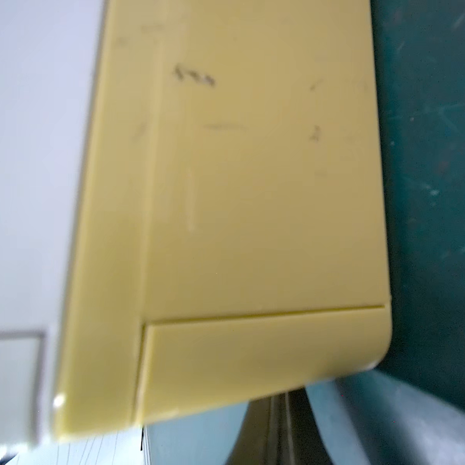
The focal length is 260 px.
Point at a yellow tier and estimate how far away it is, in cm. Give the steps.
Position in the image: (255, 181)
Edge pixels: (76, 220), (384, 220)
Apparent size = 384 - 76 = 308 px
Physical size: about 7.0 cm
Distance = focal length * physical size / apparent size = 260 * 7.0 / 308 = 5.9 cm
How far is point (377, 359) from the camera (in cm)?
7.1
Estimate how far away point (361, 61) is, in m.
0.078
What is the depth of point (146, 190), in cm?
4.9
